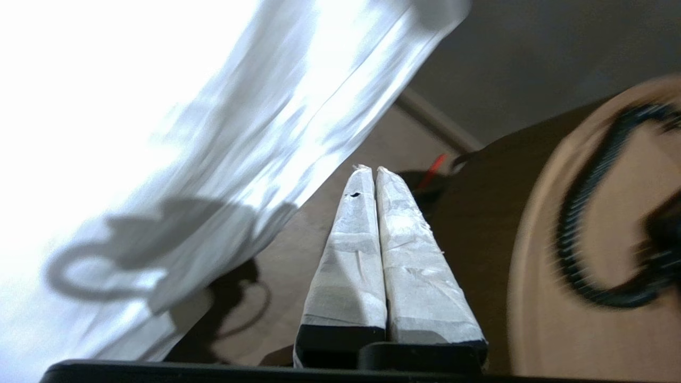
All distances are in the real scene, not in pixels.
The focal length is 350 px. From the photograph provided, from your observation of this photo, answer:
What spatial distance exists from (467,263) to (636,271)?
13.3cm

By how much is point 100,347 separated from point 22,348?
32 millimetres

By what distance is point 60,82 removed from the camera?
125 mm

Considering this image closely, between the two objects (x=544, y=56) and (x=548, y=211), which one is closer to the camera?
(x=548, y=211)

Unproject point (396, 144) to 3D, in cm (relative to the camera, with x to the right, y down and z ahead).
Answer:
(14.2, -13.4, 90.5)

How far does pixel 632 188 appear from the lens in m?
0.293

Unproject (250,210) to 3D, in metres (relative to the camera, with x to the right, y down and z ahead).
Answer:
(-0.057, 0.009, 0.223)

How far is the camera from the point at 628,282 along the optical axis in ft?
0.920

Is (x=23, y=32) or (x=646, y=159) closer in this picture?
(x=23, y=32)

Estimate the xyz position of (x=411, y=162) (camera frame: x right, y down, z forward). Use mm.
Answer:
(184, -88, 912)

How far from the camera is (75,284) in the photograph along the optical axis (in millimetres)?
151

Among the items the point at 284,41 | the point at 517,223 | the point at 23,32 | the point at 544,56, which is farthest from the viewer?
the point at 544,56

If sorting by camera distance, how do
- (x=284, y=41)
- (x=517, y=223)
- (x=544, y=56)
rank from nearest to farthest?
(x=284, y=41), (x=517, y=223), (x=544, y=56)

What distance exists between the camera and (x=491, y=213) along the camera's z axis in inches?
11.47

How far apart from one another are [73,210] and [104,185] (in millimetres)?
15

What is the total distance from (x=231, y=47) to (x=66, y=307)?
13.4 centimetres

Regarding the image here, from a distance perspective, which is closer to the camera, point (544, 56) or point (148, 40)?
point (148, 40)

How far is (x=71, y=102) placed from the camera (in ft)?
0.420

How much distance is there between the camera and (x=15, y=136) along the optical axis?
124 millimetres

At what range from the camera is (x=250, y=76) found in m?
0.165

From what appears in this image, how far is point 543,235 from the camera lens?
10.57 inches

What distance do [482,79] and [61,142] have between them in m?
0.644

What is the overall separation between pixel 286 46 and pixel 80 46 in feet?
0.275
